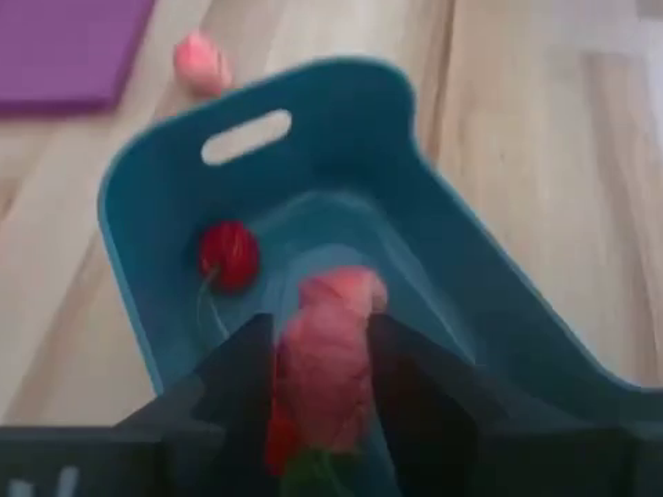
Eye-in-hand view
<question>Give the distance from the end effector fingertips to the thin stem at (x=206, y=283). In centimeters, please. Format: JSON</question>
<answer>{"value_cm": 7}</answer>
<question>How far does the arm still need to advance before the fingertips are even with the tupperware at (x=166, y=236), in centimeters? Format: JSON</question>
<answer>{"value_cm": 5}</answer>
<question>For alignment with the tupperware at (x=166, y=236), would you move the gripper left or right? Format: JSON</question>
<answer>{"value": "left"}</answer>
